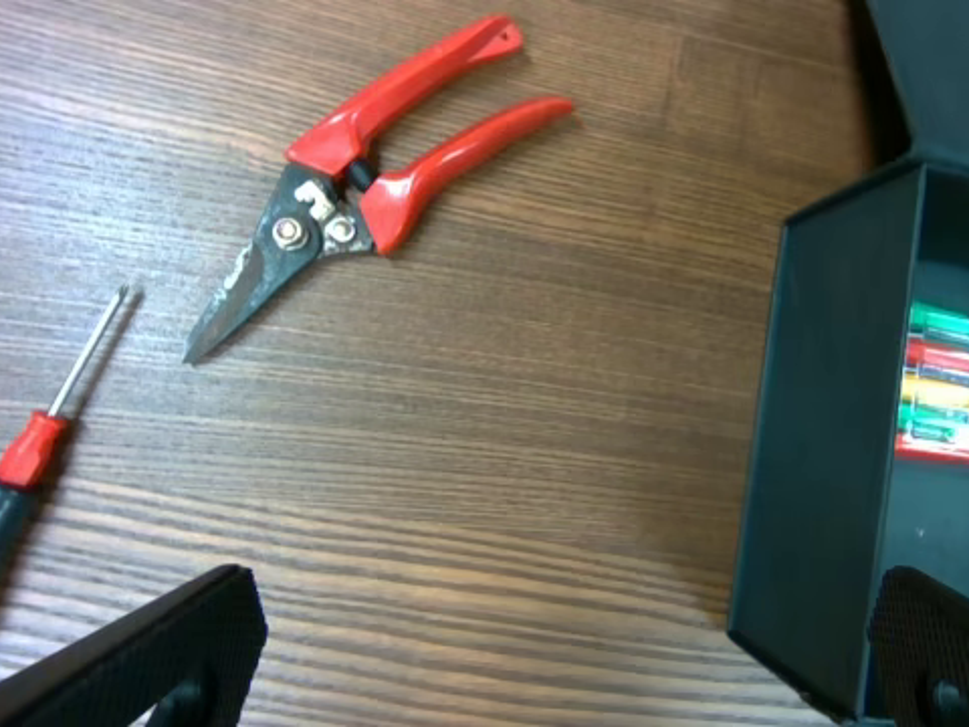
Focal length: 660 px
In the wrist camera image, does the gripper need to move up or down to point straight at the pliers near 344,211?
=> up
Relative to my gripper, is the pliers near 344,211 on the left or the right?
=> left
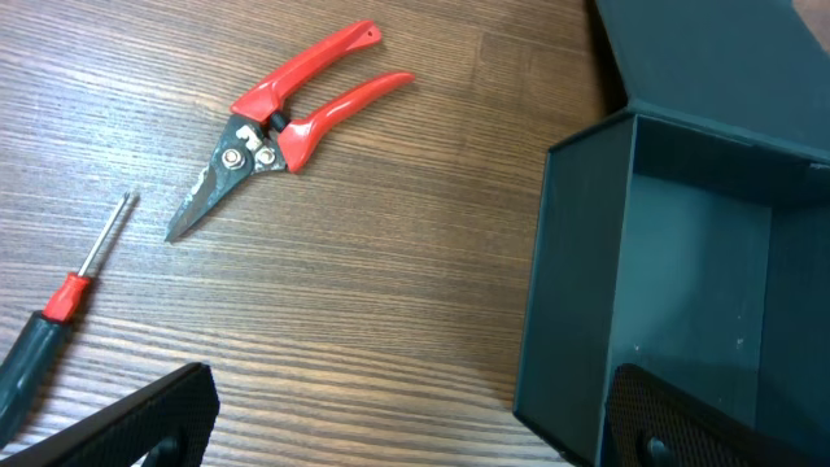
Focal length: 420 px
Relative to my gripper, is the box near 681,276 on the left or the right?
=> right
